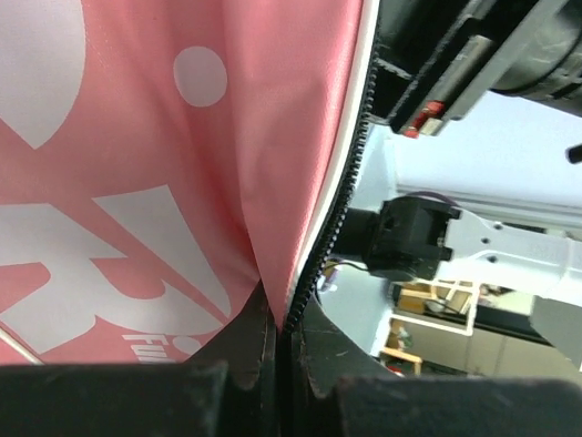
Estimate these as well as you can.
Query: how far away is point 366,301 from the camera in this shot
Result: around 817 mm
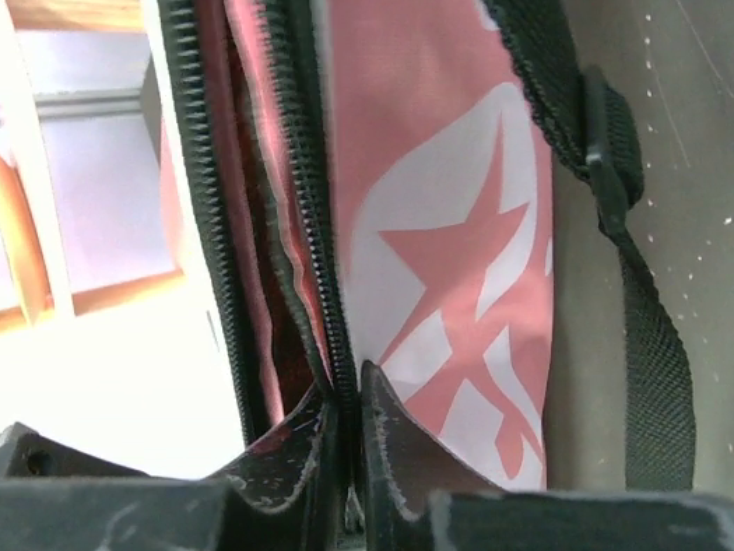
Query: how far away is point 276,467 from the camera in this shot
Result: around 79 mm
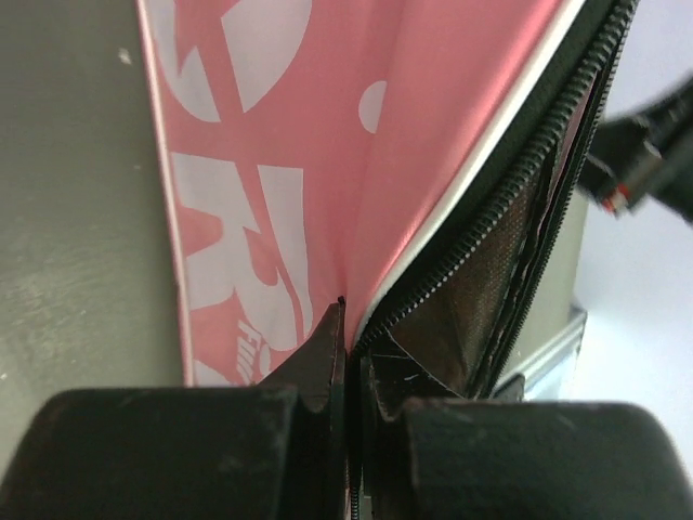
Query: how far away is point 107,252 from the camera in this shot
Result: around 219 mm
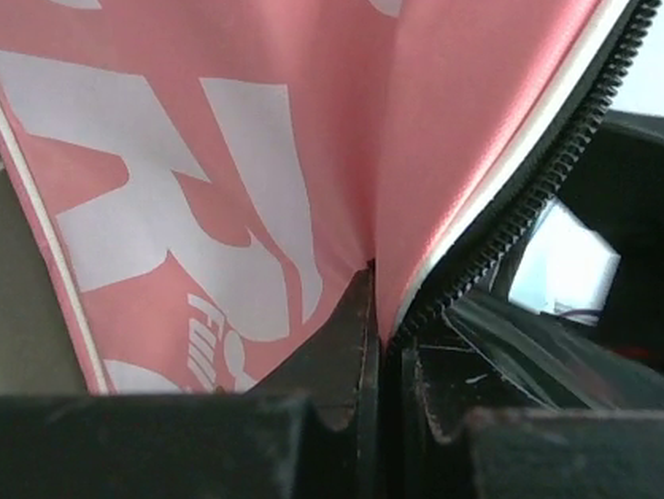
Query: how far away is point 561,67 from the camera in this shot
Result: around 89 mm
